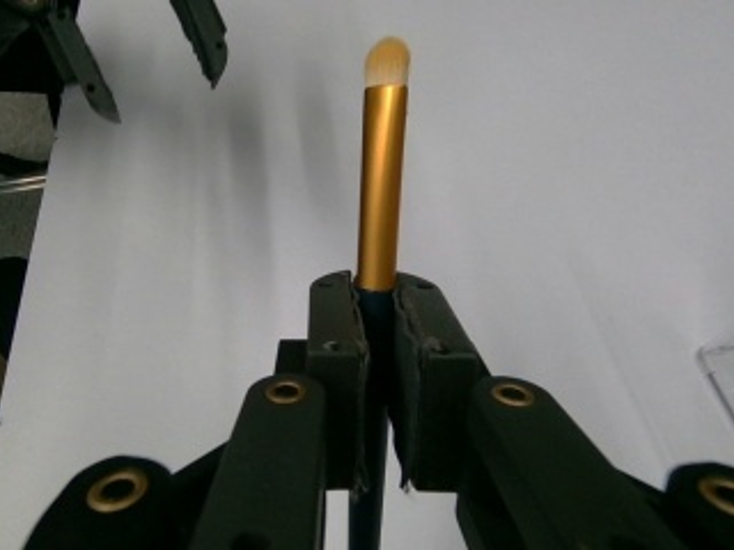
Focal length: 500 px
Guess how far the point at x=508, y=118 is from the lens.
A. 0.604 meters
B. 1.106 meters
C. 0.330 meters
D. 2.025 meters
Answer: C
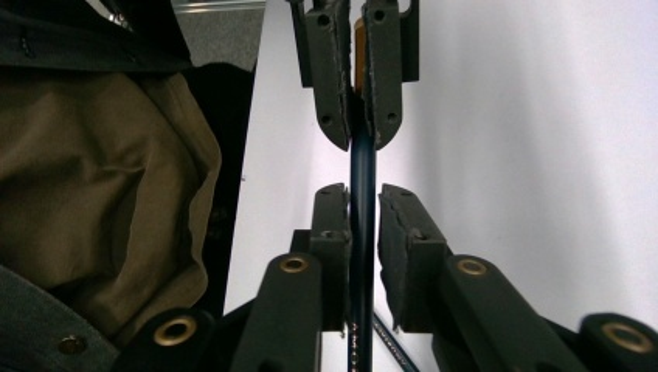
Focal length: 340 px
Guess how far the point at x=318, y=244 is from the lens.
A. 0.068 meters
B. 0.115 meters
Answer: A
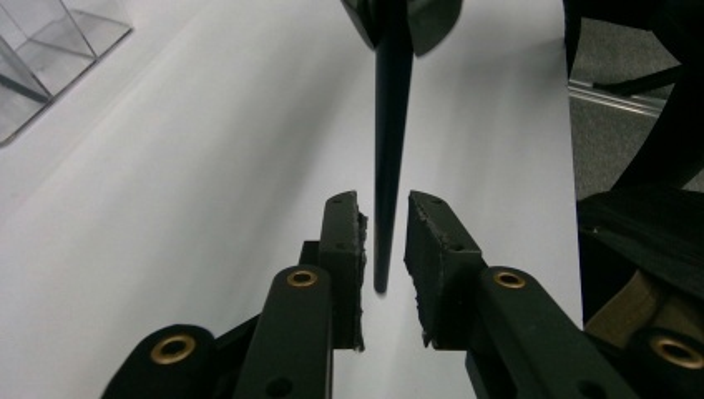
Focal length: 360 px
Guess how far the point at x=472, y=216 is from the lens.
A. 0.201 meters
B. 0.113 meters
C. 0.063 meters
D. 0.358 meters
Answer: A
